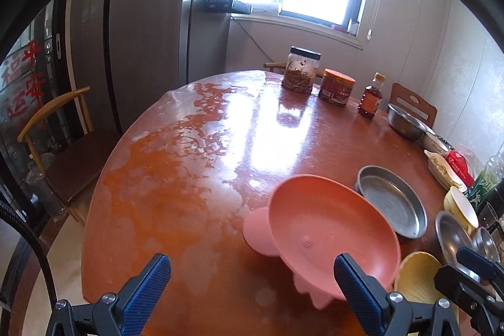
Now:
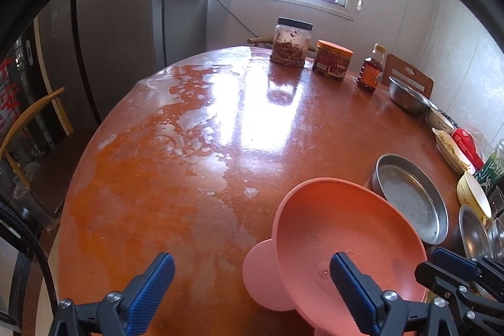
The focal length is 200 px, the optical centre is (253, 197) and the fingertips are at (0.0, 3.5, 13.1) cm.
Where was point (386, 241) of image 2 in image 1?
[363, 230]
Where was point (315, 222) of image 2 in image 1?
[302, 207]
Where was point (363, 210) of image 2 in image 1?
[343, 203]
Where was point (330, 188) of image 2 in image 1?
[314, 183]
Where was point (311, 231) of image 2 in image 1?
[298, 213]
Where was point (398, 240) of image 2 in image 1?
[372, 229]
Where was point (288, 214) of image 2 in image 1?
[279, 197]
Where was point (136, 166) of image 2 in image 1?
[165, 156]
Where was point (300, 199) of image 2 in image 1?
[289, 188]
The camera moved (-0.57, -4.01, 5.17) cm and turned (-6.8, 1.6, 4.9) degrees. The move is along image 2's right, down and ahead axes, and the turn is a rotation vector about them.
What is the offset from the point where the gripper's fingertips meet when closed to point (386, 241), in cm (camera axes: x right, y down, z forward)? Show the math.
Same point in image 1: (363, 230)
Lens distortion: too large to triangulate
Depth by eye ≈ 16.2 cm
Right of the camera ≈ 13.1 cm
Down from the camera ≈ 4.4 cm
Offset = (right, down, depth) − fingertips = (13.1, 4.4, 16.2) − (0.0, 3.5, 13.1) = (13.1, 0.9, 3.1) cm
Between the fingers? no
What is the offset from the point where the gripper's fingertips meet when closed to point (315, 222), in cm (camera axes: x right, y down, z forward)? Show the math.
Same point in image 1: (302, 207)
Lens distortion: small
Without the rotation = (302, 207) rotated by (6.8, -1.6, -4.9) degrees = (296, 179)
Parallax in y = 179 − 222 = -43 px
Pixels from centre = 179 − 197 = -18 px
Depth = (focal length × move down − pixels from centre × move ahead) ÷ parallax = (200 × (-4.01) − (-18) × 5.17) ÷ (-43) = (-802 − (-93.06)) ÷ (-43) = -708.94 ÷ (-43) = 16.5 cm
Right of the camera ≈ 5.3 cm
Down from the camera ≈ 2.2 cm
Offset = (right, down, depth) − fingertips = (5.3, 2.2, 16.5) − (0.0, 3.5, 13.1) = (5.3, -1.3, 3.4) cm
Between the fingers? no
